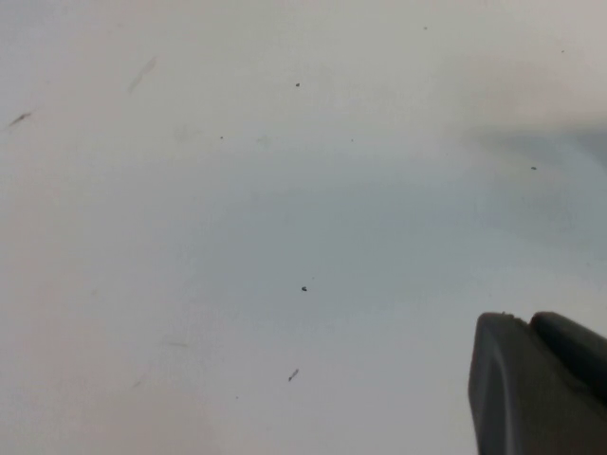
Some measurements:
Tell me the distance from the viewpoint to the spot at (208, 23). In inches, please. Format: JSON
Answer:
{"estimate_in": 15.9}
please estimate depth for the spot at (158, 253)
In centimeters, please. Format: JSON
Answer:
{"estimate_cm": 25.7}
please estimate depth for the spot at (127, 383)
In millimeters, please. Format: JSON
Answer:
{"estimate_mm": 217}
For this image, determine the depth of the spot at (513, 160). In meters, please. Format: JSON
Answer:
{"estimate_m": 0.284}
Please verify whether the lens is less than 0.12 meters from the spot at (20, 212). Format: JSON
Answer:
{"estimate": false}
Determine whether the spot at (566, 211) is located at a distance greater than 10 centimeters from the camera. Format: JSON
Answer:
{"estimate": true}
